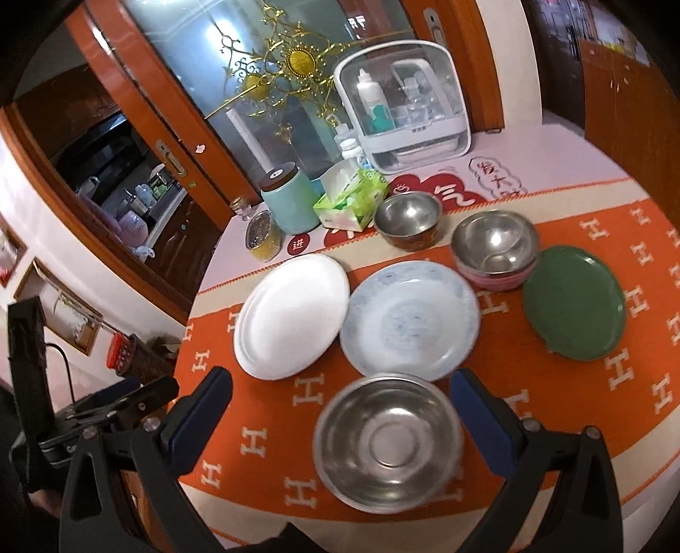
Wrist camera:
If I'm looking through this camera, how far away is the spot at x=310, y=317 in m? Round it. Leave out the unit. 0.41
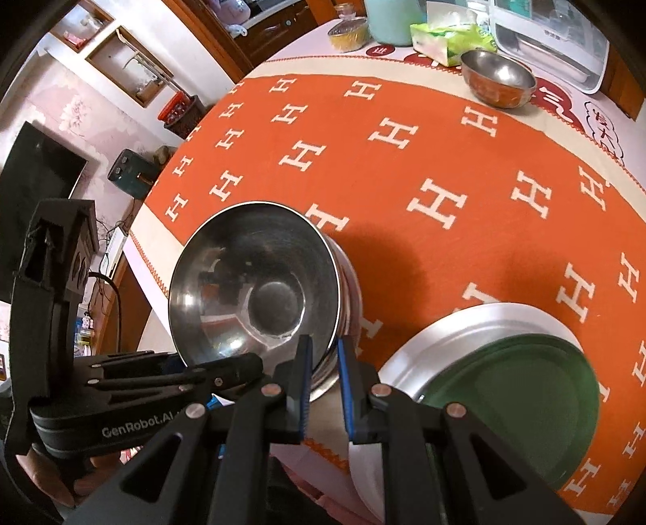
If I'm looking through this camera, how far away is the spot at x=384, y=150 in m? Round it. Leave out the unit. 0.25
